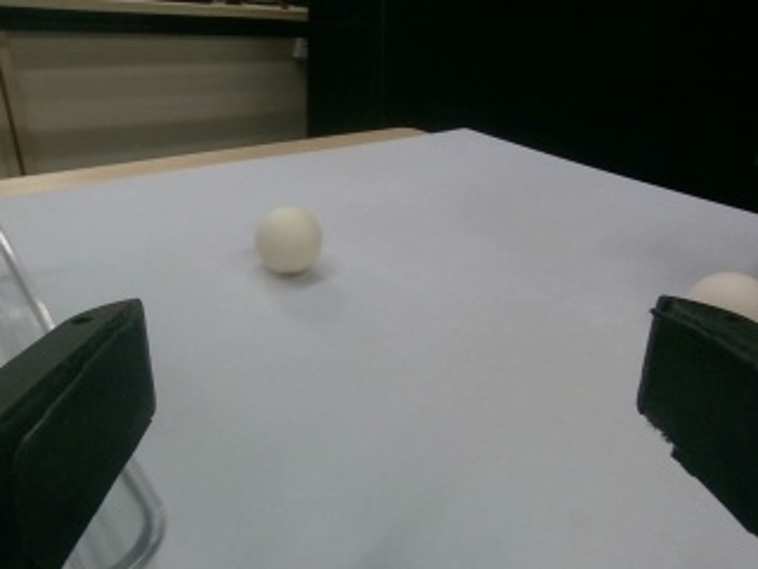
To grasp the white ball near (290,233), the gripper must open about 3.7 centimetres.
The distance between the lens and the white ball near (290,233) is 29.4 centimetres.
